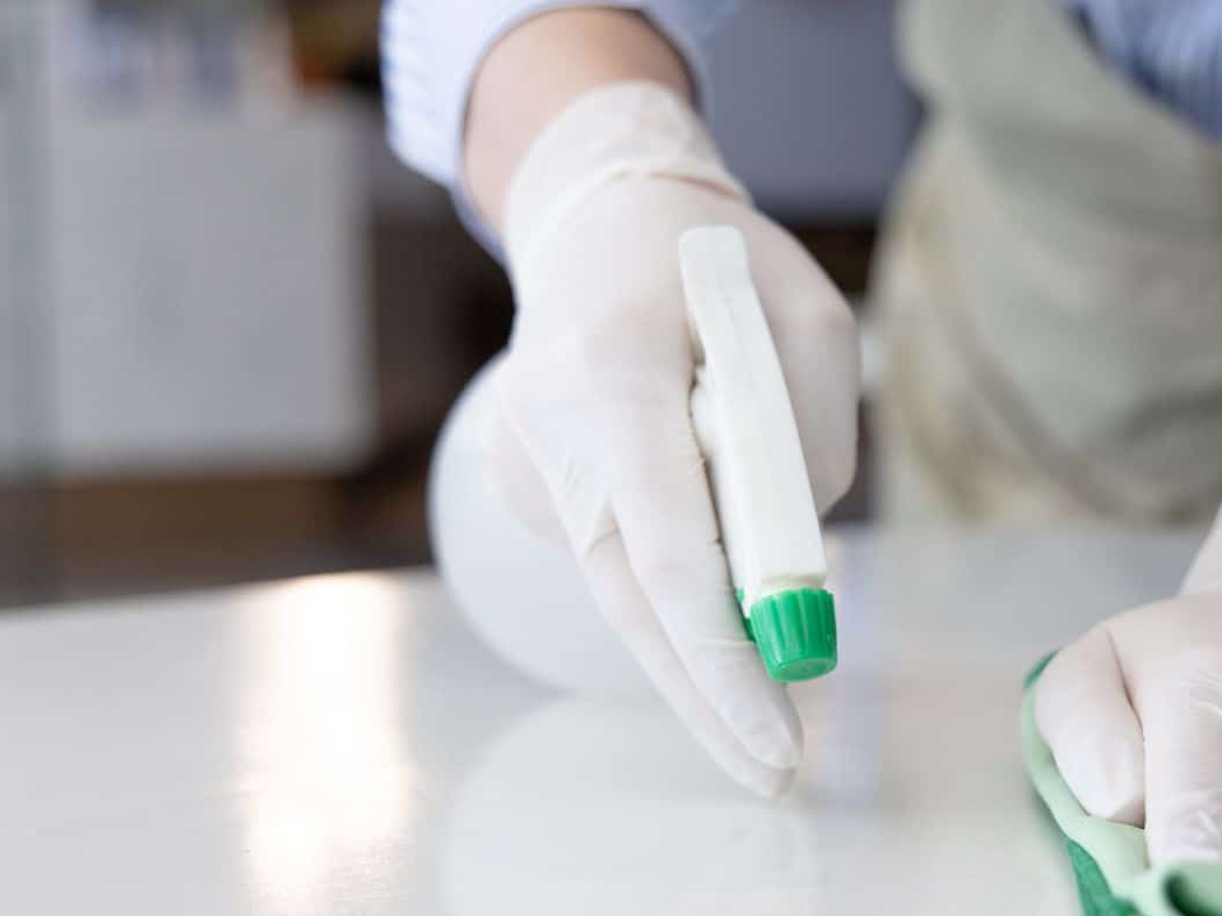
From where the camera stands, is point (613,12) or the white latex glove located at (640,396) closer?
The white latex glove located at (640,396).

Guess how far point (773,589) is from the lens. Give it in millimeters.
673 millimeters.

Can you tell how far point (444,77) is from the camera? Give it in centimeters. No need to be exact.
92 centimeters.

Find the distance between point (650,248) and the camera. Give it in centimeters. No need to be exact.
77 centimeters.

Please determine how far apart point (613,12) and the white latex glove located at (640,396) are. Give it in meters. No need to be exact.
0.22 meters.

